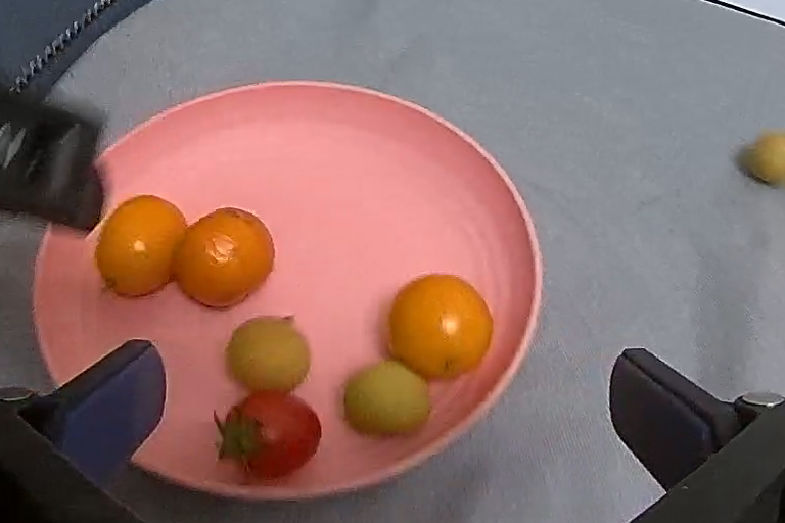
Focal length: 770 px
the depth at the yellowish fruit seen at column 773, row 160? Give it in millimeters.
351
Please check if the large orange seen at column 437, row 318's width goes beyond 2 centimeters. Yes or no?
yes
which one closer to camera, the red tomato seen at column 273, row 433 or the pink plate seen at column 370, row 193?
red tomato
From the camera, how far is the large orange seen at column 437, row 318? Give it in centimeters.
26.6
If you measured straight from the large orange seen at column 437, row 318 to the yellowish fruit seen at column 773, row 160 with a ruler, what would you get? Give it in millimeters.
204
